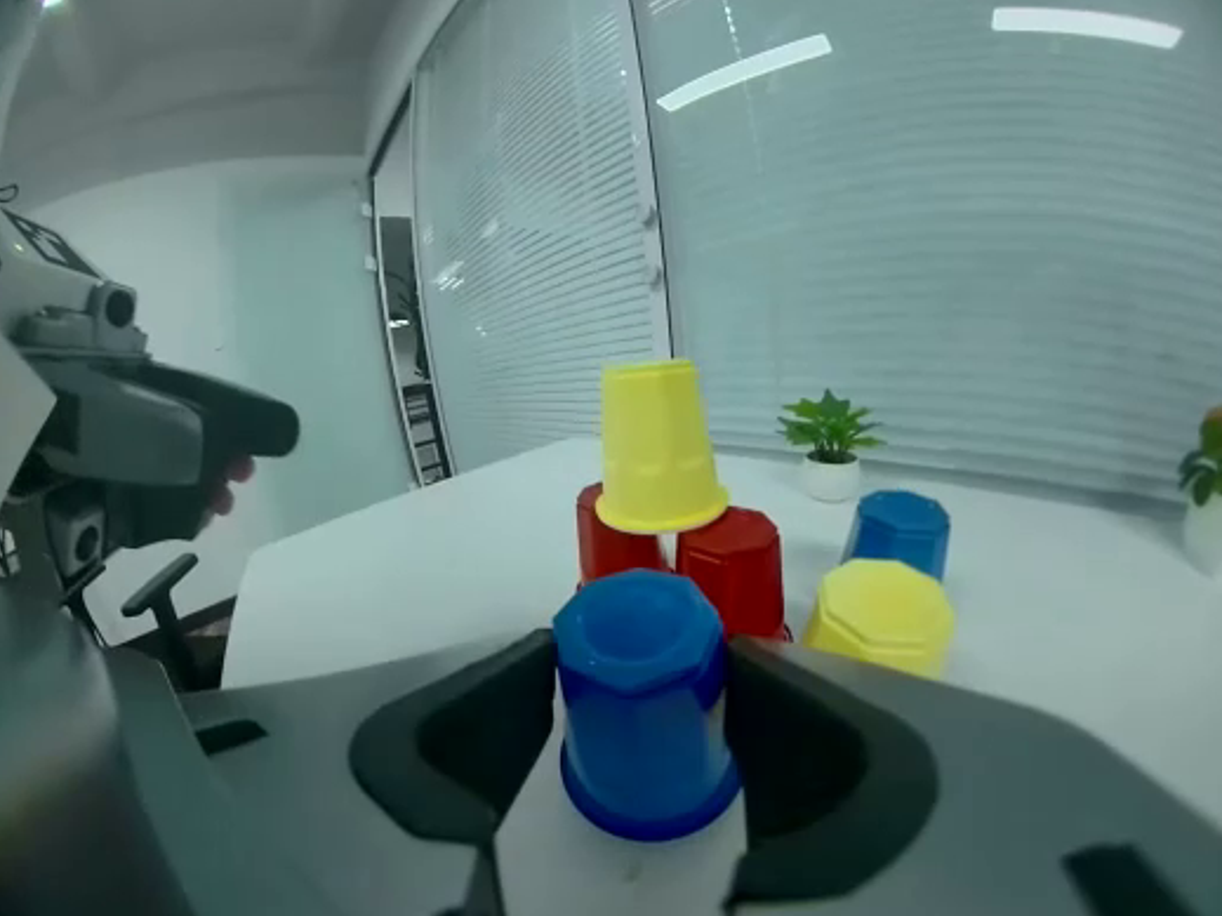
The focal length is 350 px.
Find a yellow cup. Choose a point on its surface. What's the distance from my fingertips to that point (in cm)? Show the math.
Where the fingertips would meet: pixel (613, 634), depth ≈ 10.7 cm
Yellow cup: pixel (658, 446), depth ≈ 16.0 cm
Forward = object depth − fingertip depth = 16.0 − 10.7 = 5.3 cm
Right of the fingertips ≈ 1.7 cm
Down from the fingertips ≈ -6.3 cm
Total distance = √(forward² + right² + down²) = √(5.3² + 1.7² + (-6.3)²) = 8.4 cm
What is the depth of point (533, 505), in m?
0.430
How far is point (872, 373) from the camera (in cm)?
37.6
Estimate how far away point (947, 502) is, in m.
0.299
